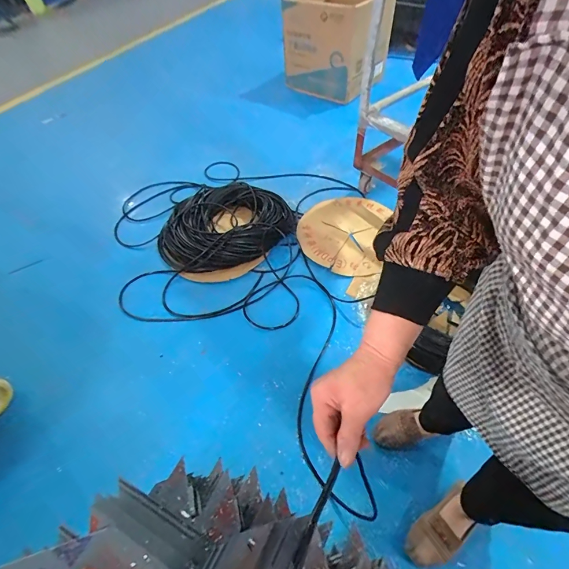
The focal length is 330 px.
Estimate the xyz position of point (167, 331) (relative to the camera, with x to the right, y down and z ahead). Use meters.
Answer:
(-0.421, 0.169, 1.197)

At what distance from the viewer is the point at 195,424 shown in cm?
101.7

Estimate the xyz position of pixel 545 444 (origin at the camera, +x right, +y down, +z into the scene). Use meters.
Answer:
(0.350, 0.215, 0.447)

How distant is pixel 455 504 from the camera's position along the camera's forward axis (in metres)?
0.793

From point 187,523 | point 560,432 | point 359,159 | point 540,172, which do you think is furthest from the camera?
point 359,159

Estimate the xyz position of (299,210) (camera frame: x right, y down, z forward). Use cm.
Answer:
(6.8, -34.4, 154.0)

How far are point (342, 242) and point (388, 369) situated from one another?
1122 mm

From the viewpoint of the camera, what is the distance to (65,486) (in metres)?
1.126

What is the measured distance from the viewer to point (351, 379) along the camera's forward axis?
1.065 feet

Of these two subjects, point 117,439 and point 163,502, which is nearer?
point 163,502

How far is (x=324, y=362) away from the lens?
1.106 m

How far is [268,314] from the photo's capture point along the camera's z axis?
123.6 centimetres

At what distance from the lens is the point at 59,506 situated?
1.099 m

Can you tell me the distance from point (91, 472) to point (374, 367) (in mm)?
1313

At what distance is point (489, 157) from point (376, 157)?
140.8 centimetres

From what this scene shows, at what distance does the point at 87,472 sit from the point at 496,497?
4.168 ft

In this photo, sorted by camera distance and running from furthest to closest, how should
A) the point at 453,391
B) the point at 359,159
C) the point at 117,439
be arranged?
the point at 359,159, the point at 117,439, the point at 453,391

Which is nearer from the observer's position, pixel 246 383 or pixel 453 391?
pixel 453 391

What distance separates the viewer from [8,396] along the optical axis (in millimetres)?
1017

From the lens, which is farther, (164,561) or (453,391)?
(453,391)

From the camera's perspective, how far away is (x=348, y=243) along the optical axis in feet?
4.624

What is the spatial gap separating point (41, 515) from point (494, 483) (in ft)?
4.282

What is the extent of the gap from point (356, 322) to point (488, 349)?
68.8 centimetres
